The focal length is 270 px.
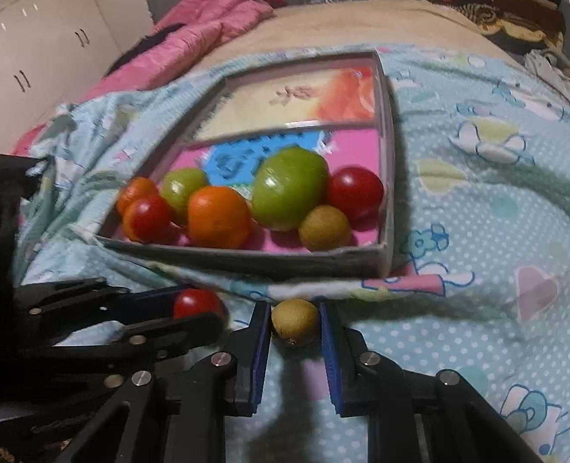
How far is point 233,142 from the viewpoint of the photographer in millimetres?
250

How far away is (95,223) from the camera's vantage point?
0.826 feet

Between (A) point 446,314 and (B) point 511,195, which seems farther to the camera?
(B) point 511,195

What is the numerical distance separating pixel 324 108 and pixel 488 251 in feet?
0.603

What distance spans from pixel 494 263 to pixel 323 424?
0.122 metres

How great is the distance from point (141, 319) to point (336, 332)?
0.117 m

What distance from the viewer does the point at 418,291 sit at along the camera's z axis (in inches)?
3.92

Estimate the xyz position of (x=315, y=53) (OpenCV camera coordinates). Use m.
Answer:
(0.046, -0.294, 0.361)

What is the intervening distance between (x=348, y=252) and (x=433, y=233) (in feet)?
0.217

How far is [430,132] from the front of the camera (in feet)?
0.573

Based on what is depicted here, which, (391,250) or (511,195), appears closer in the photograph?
(391,250)

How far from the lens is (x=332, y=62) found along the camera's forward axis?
0.953 feet

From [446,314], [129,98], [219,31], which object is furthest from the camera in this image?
[219,31]

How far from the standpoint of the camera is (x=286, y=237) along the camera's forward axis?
6.17 inches

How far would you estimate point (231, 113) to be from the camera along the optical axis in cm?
27.9

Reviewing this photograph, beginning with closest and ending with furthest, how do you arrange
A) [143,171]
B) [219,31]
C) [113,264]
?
1. [113,264]
2. [143,171]
3. [219,31]

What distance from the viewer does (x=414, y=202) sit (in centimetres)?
14.9

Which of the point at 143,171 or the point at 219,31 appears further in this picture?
the point at 219,31

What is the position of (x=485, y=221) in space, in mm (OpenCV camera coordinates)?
(125, -7, 130)

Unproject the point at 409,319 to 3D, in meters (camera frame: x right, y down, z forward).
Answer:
(0.060, 0.042, 0.113)

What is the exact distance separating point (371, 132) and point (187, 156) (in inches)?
7.44

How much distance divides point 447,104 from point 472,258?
0.536 ft

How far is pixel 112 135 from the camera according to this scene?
15.74 inches
